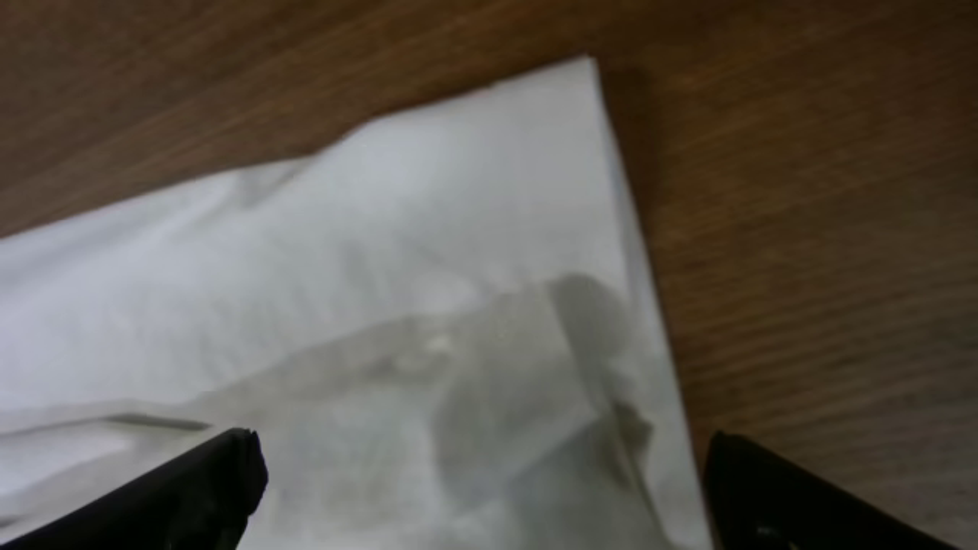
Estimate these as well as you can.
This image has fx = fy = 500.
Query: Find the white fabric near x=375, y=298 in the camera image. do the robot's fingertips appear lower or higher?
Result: lower
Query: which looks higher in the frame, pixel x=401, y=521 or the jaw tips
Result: the jaw tips
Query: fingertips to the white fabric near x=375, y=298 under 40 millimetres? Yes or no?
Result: no
